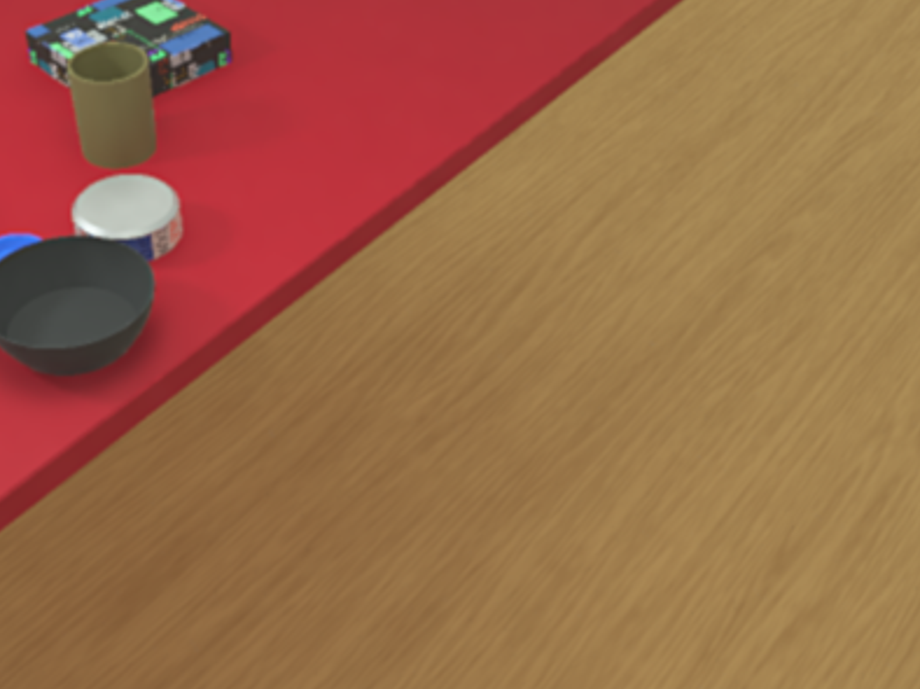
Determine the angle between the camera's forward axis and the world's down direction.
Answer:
49°
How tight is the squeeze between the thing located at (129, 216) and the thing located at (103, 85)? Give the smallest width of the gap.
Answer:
58 mm
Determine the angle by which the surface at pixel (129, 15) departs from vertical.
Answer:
90°
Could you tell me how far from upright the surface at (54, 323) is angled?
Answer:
90°
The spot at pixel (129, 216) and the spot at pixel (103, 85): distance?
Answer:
130 mm
